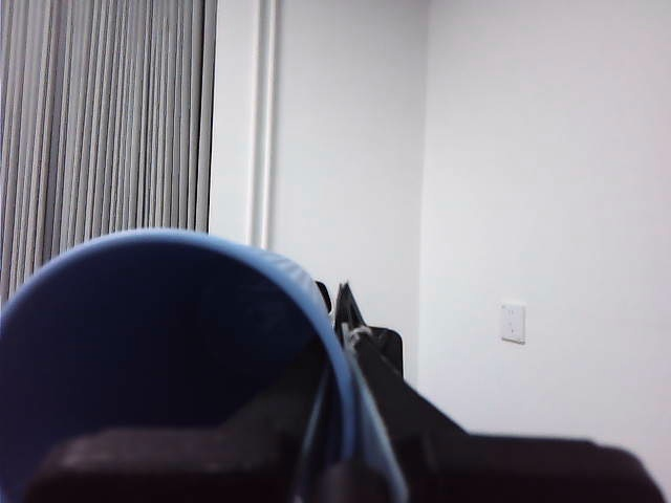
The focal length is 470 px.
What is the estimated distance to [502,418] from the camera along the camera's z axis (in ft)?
4.146

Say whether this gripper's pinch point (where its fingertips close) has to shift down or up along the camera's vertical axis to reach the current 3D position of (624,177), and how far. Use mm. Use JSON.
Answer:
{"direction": "up", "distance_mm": 183}

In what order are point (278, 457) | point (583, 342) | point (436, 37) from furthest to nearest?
point (436, 37) > point (583, 342) > point (278, 457)

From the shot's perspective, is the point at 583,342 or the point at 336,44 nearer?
the point at 583,342

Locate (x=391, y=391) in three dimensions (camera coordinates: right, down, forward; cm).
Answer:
(1.0, 2.9, 9.5)

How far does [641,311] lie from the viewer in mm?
945

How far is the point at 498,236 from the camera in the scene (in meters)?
1.333

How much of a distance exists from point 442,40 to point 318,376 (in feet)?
5.859

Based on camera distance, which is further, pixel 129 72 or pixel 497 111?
pixel 129 72

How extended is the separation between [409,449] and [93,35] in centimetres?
190.6

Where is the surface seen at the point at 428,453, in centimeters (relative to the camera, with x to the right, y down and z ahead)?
(1.0, 2.4, 5.7)

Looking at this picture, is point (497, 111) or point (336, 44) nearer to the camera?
point (497, 111)

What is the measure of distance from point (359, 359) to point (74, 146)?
1.766 m

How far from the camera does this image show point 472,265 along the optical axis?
4.666 ft

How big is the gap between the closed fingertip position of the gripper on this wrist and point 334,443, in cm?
2.7

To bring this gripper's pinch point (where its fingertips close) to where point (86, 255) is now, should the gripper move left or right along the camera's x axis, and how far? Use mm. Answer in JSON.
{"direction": "left", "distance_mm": 64}

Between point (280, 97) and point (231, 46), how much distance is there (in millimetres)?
254

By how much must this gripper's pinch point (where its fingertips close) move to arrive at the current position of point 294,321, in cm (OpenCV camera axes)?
(-2.2, 0.1, 7.8)

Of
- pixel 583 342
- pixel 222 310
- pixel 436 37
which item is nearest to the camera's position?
pixel 222 310

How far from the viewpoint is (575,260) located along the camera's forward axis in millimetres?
1096

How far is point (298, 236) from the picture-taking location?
5.228ft

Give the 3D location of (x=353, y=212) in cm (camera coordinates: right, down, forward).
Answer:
(3.5, -13.3, 165.3)

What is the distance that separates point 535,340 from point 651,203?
1.367 feet

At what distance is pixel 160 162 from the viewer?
165.3 centimetres

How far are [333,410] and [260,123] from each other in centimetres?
156.7

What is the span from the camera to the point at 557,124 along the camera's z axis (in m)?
1.187

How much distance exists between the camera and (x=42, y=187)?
157.2cm
